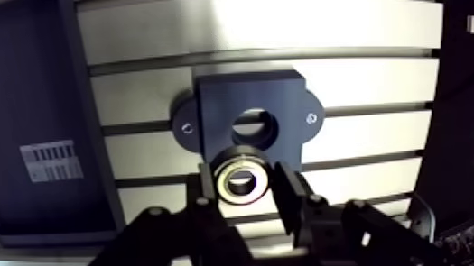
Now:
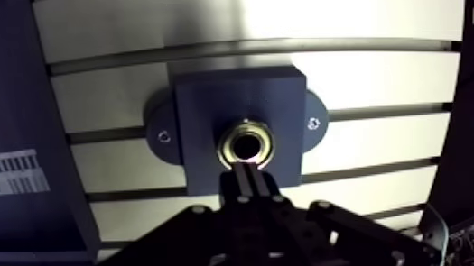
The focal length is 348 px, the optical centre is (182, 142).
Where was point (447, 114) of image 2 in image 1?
[429, 112]
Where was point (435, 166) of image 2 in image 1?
[420, 158]
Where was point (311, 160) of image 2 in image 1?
[309, 150]
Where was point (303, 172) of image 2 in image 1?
[303, 161]
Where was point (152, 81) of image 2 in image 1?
[177, 82]
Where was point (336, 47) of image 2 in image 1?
[330, 54]
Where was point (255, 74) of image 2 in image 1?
[263, 76]
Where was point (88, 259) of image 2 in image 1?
[115, 238]
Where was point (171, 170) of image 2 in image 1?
[193, 158]
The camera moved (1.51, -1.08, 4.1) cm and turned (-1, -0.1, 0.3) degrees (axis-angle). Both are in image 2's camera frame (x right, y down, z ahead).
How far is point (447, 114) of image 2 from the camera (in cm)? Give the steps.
Match in image 1: (429, 112)
Lens distortion: too large to triangulate
Depth by eye ≈ 21.9 cm
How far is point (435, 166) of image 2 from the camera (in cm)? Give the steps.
Match in image 1: (420, 158)
Lens distortion: too large to triangulate
Depth by eye ≈ 24.1 cm
